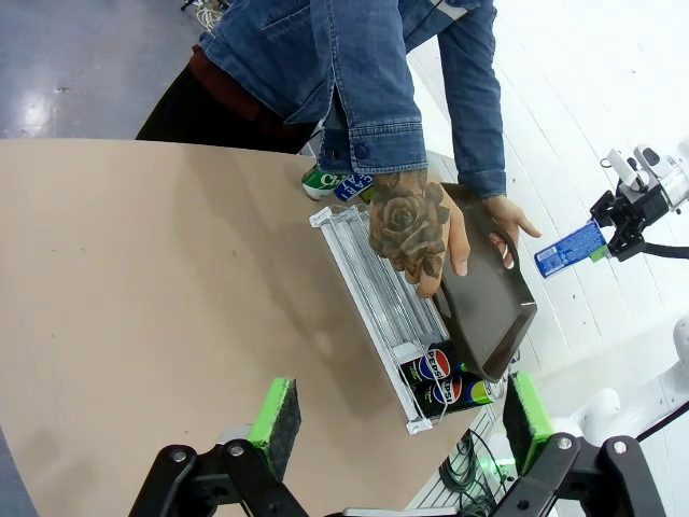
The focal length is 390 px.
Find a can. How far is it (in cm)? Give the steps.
Position in the image: (312, 185)
Opposite edges: (311, 169), (333, 191)
Apparent size = √((333 - 311)² + (191 - 169)²) = 31 px
Actual size ≈ 5.2 cm
Depth = focal length · actual size / apparent size = 390 · 5.2 / 31 = 65.4 cm
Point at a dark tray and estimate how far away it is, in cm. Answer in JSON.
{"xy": [487, 307], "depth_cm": 61.9}
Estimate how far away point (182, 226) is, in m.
0.434
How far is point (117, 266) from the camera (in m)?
0.354
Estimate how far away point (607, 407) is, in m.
0.766
